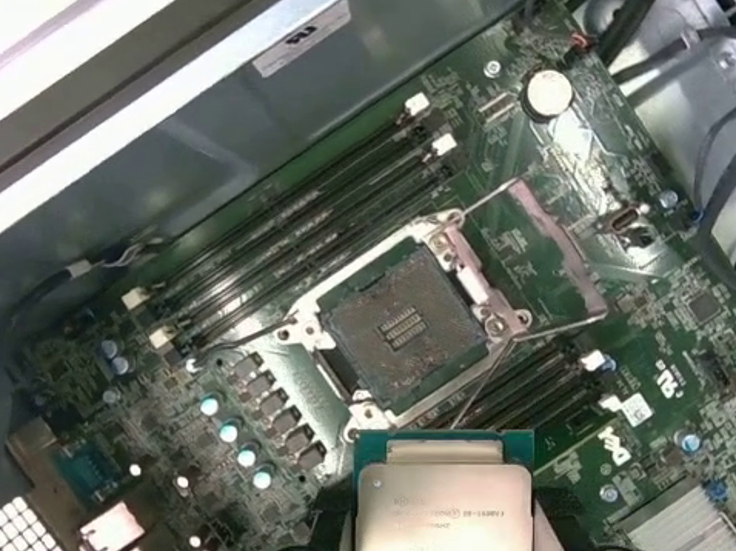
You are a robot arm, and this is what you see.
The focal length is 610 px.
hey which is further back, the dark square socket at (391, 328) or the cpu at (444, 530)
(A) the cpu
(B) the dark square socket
(B)
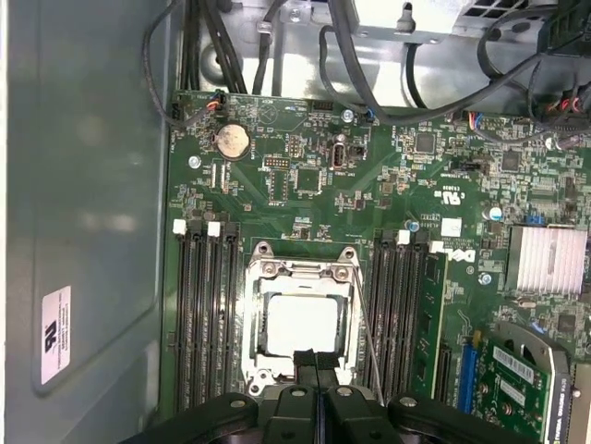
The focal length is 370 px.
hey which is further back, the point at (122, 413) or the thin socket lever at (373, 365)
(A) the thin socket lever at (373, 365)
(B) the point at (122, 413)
(A)
